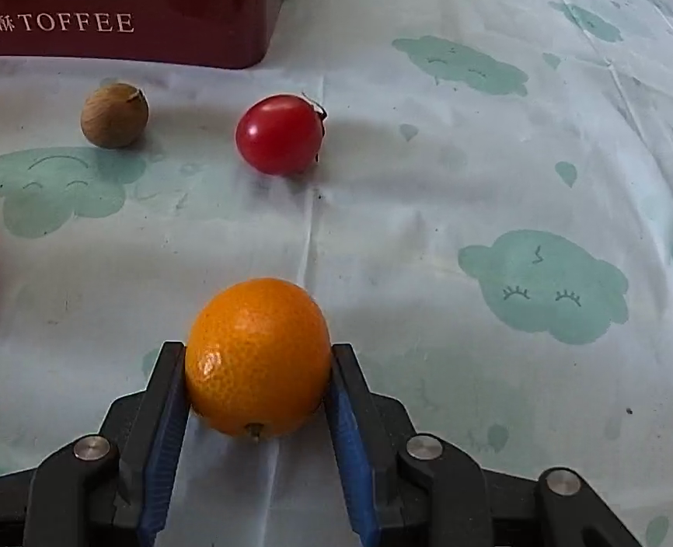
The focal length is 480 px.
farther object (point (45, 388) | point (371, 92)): point (371, 92)
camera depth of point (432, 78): 208 mm
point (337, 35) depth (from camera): 215 mm
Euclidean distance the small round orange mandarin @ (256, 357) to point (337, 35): 178 mm
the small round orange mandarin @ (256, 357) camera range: 99 mm
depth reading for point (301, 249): 152 mm
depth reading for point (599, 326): 157 mm
